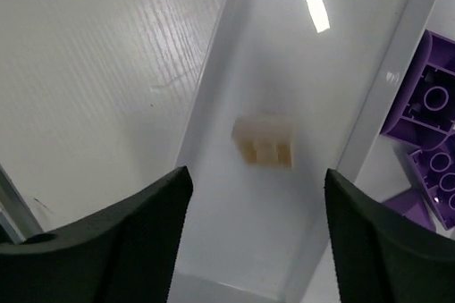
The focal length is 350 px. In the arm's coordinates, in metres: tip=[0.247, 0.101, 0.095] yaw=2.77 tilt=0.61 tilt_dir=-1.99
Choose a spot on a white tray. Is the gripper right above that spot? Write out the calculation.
White tray: pixel (321, 25)
Where the gripper would land: (257, 124)
Offset right in the image ≈ 0.040 m
Offset up in the image ≈ 0.064 m
Image right, in the arm's axes = (cos(yaw), sin(yaw)) = (cos(2.77), sin(2.77)) = (-0.932, 0.363)
Image up, in the arm's axes = (-sin(yaw), cos(yaw)) = (-0.363, -0.932)
Move = offset right × image right + offset up × image up = 0.040 × (-0.932, 0.363) + 0.064 × (-0.363, -0.932) = (-0.061, -0.045) m
Goal = tip + move = (0.247, 0.101) + (-0.061, -0.045) = (0.186, 0.056) m
Distance to move = √((-0.061)² + (-0.045)²) = 0.076 m
Lined up (within 0.02 m)? 0.076 ≥ 0.02, so no
